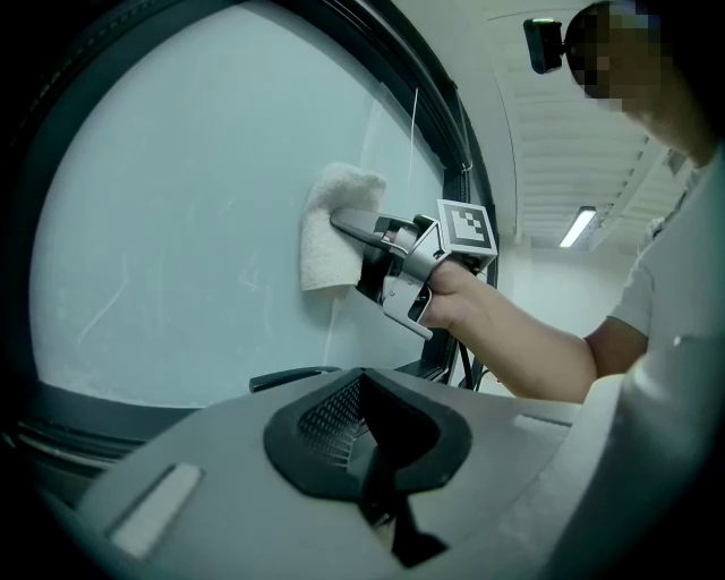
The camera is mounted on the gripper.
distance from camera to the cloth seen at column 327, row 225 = 20.5 cm
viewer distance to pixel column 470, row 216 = 16.1 cm
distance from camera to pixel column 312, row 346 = 24.1 cm
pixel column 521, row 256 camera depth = 242.5 cm
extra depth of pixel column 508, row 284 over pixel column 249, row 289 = 231.4 cm
